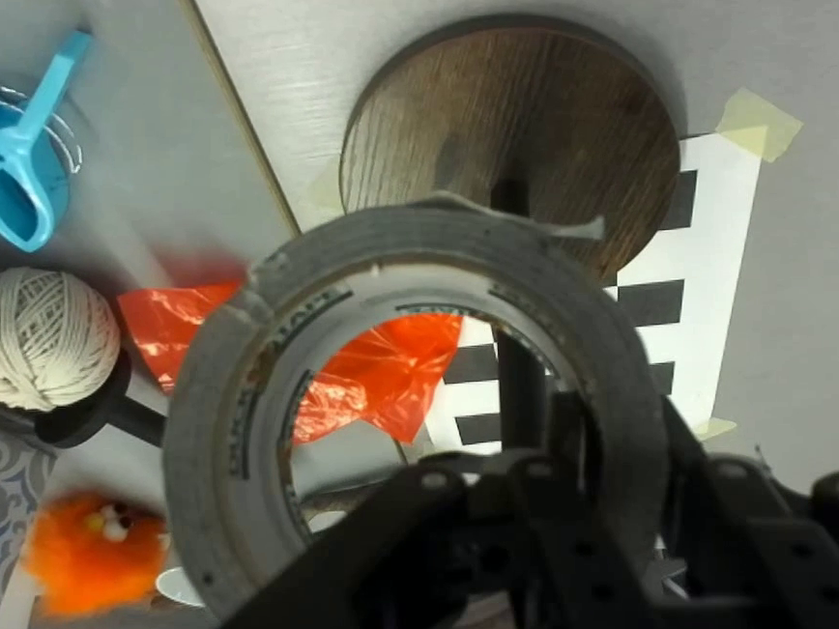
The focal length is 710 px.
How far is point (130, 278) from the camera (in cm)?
41.4
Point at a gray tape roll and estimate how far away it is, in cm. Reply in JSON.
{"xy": [392, 262], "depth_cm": 14.7}
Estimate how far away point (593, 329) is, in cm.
14.7
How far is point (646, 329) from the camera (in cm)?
46.2
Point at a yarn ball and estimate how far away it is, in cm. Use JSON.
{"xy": [31, 331], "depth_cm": 36.5}
